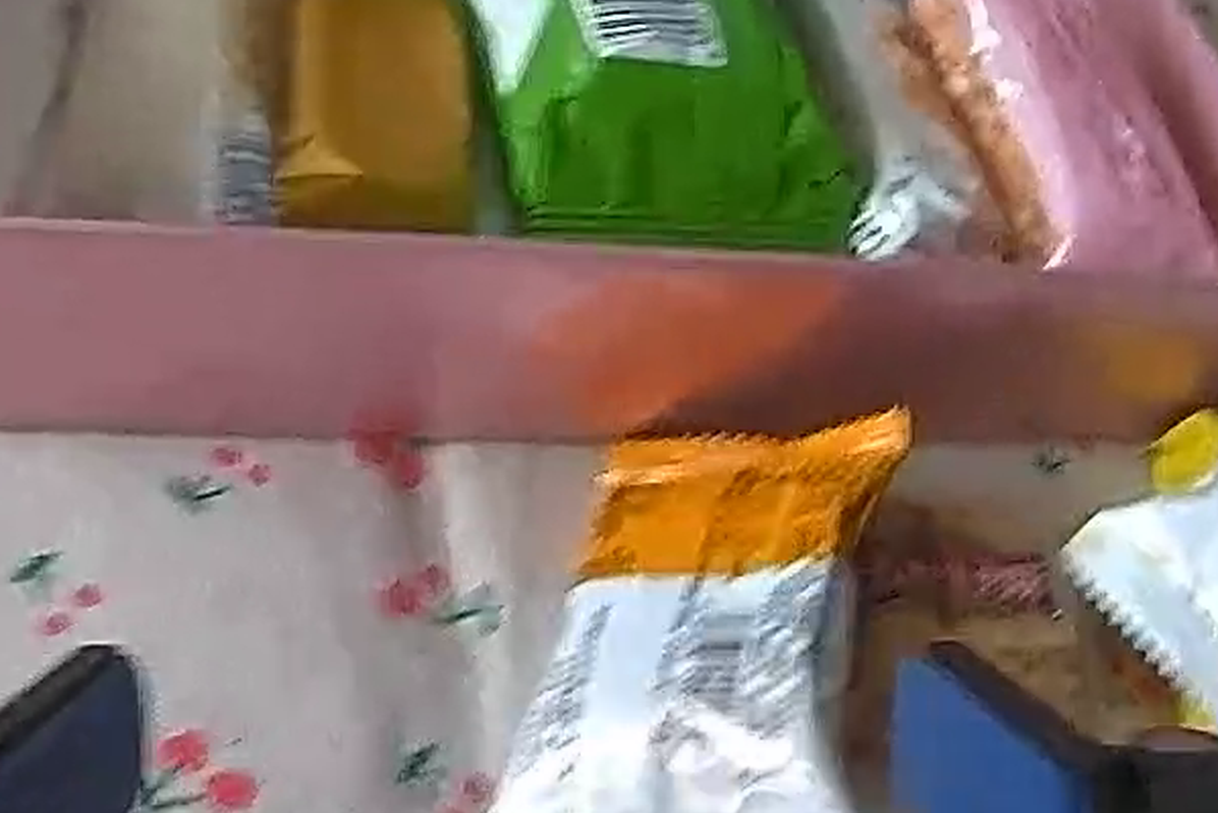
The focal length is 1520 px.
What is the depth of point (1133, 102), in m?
0.263
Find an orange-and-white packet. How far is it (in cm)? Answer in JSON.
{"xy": [685, 710], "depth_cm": 19.1}
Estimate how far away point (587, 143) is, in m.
0.235
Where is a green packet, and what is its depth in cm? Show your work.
Pixel: (650, 94)
Opposite edges: (489, 85), (773, 12)
Apparent span = sqrt((773 - 489)^2 + (85 - 12)^2) = 293 px
Real span: about 4.9 cm
Depth = focal length * real span / apparent span = 1520 * 4.9 / 293 = 25.4 cm
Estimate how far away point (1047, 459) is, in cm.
26.0
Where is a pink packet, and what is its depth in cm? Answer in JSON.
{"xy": [1080, 157], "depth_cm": 25.0}
